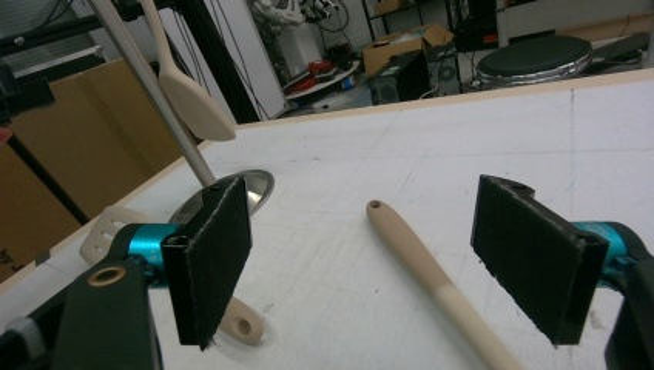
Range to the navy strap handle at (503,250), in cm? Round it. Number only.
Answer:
navy strap handle not visible
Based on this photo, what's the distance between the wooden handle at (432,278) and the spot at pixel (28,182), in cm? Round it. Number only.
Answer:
211
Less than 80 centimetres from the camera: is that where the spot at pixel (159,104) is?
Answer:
yes
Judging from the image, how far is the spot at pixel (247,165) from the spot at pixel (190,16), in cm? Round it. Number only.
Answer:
117
